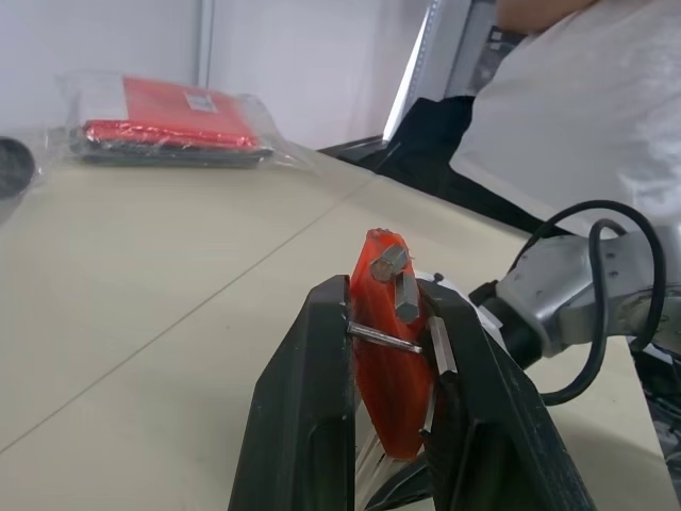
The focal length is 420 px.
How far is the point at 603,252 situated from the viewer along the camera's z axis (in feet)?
0.784

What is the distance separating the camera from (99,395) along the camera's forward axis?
0.252m

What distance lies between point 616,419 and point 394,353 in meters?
0.374

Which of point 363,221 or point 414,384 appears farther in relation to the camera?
point 363,221

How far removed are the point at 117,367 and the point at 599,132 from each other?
24.94 inches

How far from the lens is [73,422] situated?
0.234m

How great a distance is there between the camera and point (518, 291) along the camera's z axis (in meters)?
0.247

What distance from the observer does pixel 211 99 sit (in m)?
0.628

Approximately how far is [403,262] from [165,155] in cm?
52.4

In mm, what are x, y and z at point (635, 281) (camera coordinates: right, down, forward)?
(161, 12, 226)

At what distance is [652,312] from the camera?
0.224 metres

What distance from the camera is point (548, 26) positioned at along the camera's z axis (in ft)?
2.120

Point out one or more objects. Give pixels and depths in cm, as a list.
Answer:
- hex key holder (385, 350): 7.8 cm

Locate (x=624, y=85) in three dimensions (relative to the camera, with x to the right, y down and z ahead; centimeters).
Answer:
(37.3, -22.9, 54.5)

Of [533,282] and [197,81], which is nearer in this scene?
[533,282]

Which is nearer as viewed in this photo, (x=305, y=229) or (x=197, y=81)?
(x=305, y=229)

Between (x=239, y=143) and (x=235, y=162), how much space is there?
0.100 ft

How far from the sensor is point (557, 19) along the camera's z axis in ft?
2.061
